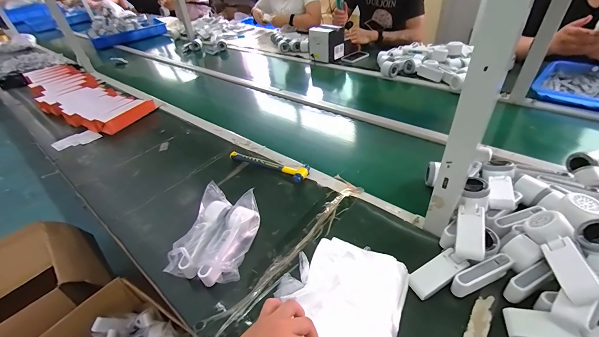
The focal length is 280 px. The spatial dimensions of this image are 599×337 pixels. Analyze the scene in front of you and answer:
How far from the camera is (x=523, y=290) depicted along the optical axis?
0.42 m

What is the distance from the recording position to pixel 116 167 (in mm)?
838

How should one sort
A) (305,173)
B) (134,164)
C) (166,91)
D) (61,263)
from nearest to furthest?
(305,173) < (134,164) < (61,263) < (166,91)

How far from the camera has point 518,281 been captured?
42.7 centimetres

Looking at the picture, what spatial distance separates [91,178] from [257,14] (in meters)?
1.55

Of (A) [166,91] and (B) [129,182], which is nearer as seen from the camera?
(B) [129,182]

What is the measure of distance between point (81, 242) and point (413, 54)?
5.388 ft

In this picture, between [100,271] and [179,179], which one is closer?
[179,179]

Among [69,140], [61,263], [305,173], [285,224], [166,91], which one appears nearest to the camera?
[285,224]

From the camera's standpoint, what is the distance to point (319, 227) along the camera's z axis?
1.939ft

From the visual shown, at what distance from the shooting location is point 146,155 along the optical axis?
34.62 inches

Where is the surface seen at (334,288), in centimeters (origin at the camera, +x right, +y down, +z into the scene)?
(5.4, 18.3, 42.4)

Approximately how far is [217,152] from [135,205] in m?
0.26

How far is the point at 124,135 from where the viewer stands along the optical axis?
3.276ft

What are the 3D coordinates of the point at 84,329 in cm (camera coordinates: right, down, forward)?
(-65.4, 48.8, 84.4)

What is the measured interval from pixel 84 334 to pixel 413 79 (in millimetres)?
1456

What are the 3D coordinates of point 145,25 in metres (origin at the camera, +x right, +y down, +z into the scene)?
(-1.184, -1.103, 2.142)

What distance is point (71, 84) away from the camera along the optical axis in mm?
1342

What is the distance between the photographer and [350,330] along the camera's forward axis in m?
0.39

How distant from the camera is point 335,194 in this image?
669 millimetres

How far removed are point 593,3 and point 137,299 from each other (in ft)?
6.66

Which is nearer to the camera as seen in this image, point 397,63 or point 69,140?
point 69,140

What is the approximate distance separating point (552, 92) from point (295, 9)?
1567 millimetres
